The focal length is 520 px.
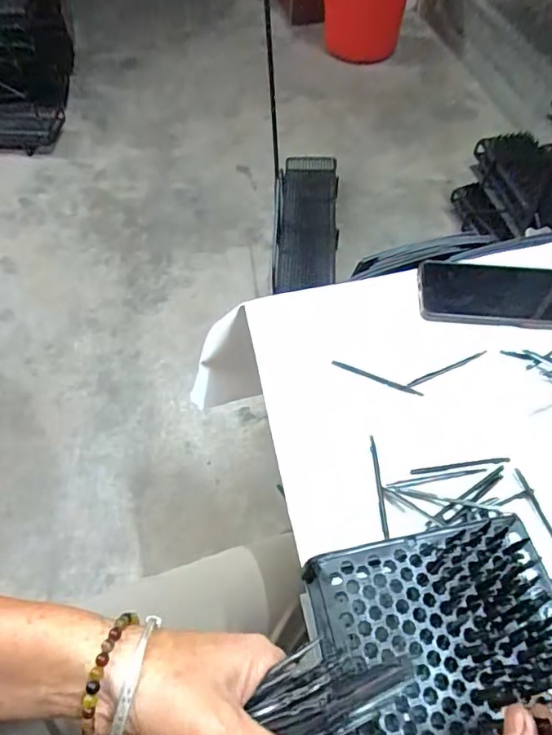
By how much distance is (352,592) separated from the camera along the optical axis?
308 millimetres

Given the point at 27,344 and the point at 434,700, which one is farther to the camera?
the point at 27,344

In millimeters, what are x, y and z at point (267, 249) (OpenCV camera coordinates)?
(-25, -338, 1501)

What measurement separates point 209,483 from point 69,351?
502 mm

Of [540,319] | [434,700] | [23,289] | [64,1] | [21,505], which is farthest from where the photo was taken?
[64,1]

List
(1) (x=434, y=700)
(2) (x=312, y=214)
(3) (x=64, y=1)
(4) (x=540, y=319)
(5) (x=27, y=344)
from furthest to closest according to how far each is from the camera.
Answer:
(3) (x=64, y=1) → (2) (x=312, y=214) → (5) (x=27, y=344) → (4) (x=540, y=319) → (1) (x=434, y=700)

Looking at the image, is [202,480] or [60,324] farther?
[60,324]

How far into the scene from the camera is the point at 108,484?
1.091m

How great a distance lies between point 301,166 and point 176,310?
0.627 metres

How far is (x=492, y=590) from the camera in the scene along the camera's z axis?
1.017 feet

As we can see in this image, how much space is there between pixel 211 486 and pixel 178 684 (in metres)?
0.870

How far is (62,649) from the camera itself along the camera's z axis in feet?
0.808

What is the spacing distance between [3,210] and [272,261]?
76.8cm

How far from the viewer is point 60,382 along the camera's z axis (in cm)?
124.4

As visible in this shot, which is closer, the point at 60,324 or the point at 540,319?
the point at 540,319

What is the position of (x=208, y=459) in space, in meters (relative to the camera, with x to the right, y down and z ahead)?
(-0.148, 0.202, 1.137)

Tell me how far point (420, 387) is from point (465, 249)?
209 millimetres

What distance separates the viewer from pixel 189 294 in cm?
142.9

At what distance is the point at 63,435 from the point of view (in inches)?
46.16

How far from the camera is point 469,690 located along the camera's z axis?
286 mm

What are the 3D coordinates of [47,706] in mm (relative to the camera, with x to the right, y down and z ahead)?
(-113, 169, 254)

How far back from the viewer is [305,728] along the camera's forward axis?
0.249 m

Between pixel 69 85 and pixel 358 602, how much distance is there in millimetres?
2199
